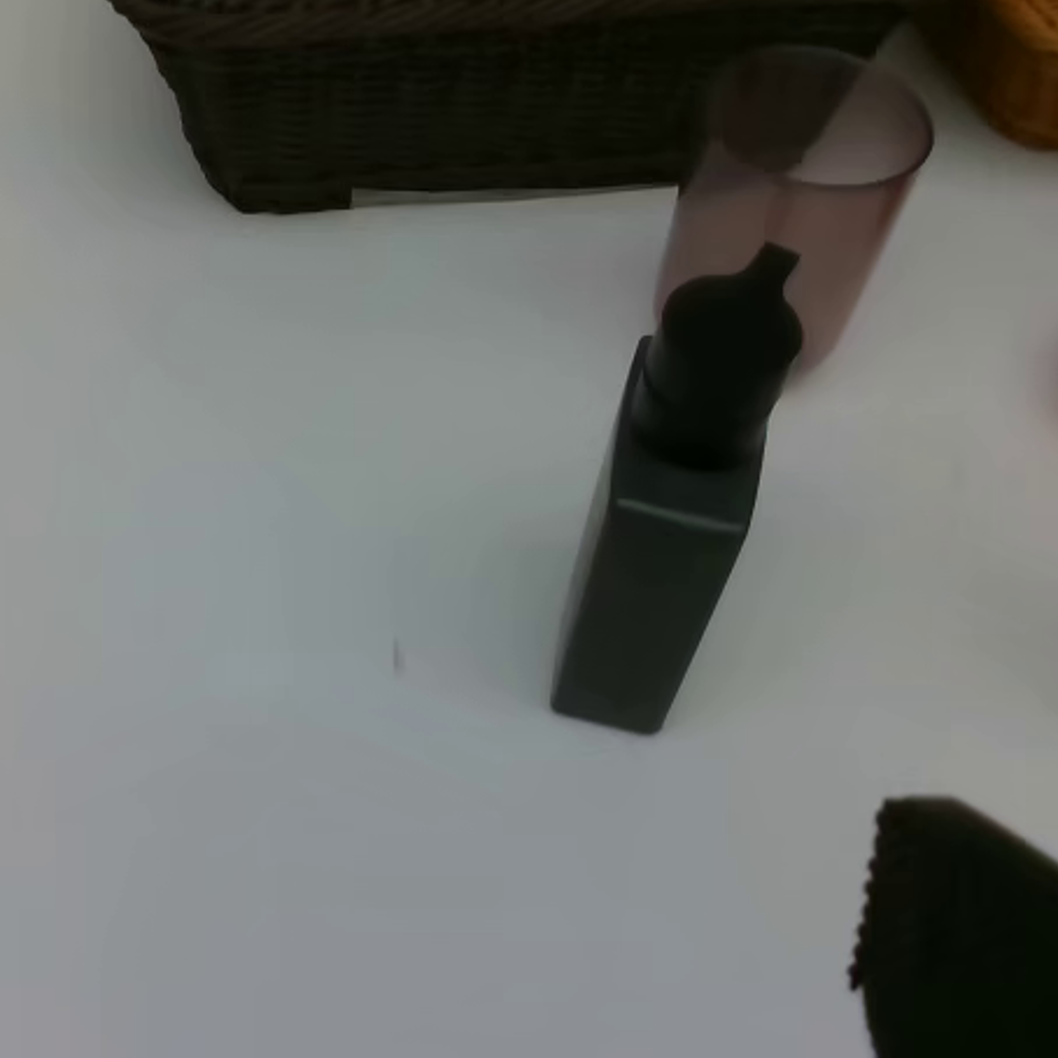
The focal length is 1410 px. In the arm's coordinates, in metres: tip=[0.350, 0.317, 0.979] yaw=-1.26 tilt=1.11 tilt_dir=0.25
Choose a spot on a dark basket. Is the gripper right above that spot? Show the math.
Dark basket: at (332, 68)
Where the gripper would land: below the image
Offset right in the image ≈ 0.007 m
Offset up in the image ≈ 0.357 m
Image right, in the arm's axes = (cos(yaw), sin(yaw)) = (cos(-1.26), sin(-1.26)) = (0.306, -0.952)
Image up, in the arm's axes = (-sin(yaw), cos(yaw)) = (0.952, 0.306)
Move = offset right × image right + offset up × image up = 0.007 × (0.306, -0.952) + 0.357 × (0.952, 0.306) = (0.342, 0.103) m
Goal = tip + move = (0.350, 0.317) + (0.342, 0.103) = (0.692, 0.420) m
Distance to move = √(0.342² + 0.103²) = 0.357 m
Lined up (within 0.02 m)? 0.357 ≥ 0.02, so no
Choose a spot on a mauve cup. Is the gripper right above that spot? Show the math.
Mauve cup: at (816, 143)
Where the gripper would land: below the image
Offset right in the image ≈ 0.164 m
Offset up in the image ≈ 0.332 m
Image right, in the arm's axes = (cos(yaw), sin(yaw)) = (cos(-1.26), sin(-1.26)) = (0.306, -0.952)
Image up, in the arm's axes = (-sin(yaw), cos(yaw)) = (0.952, 0.306)
Move = offset right × image right + offset up × image up = 0.164 × (0.306, -0.952) + 0.332 × (0.952, 0.306) = (0.366, -0.055) m
Goal = tip + move = (0.350, 0.317) + (0.366, -0.055) = (0.716, 0.262) m
Distance to move = √(0.366² + (-0.055)²) = 0.370 m
Lined up (within 0.02 m)? 0.370 ≥ 0.02, so no
